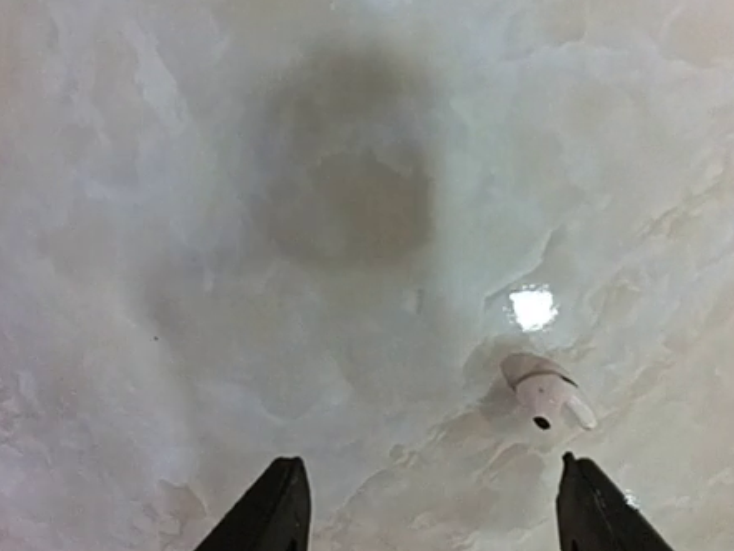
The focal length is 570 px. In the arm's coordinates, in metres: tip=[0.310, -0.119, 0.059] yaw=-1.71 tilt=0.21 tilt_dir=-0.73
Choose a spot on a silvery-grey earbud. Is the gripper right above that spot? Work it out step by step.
Silvery-grey earbud: pixel (541, 385)
Where the gripper would land: (408, 332)
Error right in the image: about 0.039 m
Error up in the image: about -0.021 m
Image right, in the arm's axes = (cos(yaw), sin(yaw)) = (cos(-1.71), sin(-1.71)) = (-0.139, -0.990)
Image up, in the arm's axes = (-sin(yaw), cos(yaw)) = (0.990, -0.139)
Move = error right * image right + error up * image up = 0.039 * (-0.139, -0.990) + (-0.021) * (0.990, -0.139) = (-0.026, -0.036) m
New position = tip + move = (0.310, -0.119) + (-0.026, -0.036) = (0.284, -0.155) m
Distance to move = sqrt((-0.026)^2 + (-0.036)^2) = 0.044 m
Lined up (within 0.02 m)? 0.044 >= 0.02, so no
